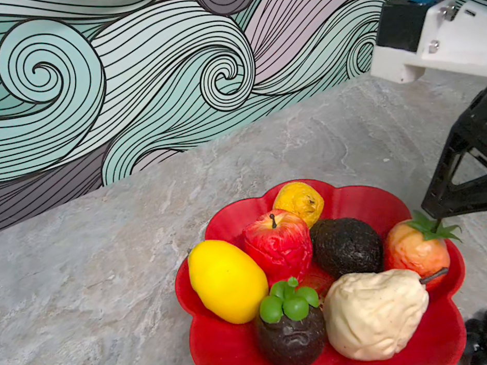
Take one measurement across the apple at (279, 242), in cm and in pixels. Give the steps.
Actual size ≈ 7.2 cm
Edge pixels: (260, 216), (304, 276)
Size in the image = sqrt((304 - 260)^2 + (276 - 216)^2) = 74 px
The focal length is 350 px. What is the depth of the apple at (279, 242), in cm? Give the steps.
Distance = focal length * actual size / size in the image = 350 * 7.2 / 74 = 34.1 cm
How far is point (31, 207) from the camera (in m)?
0.598
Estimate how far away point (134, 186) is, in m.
0.585
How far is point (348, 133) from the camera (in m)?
0.576
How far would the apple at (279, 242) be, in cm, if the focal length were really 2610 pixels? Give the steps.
Distance = focal length * actual size / size in the image = 2610 * 7.2 / 74 = 253.9 cm
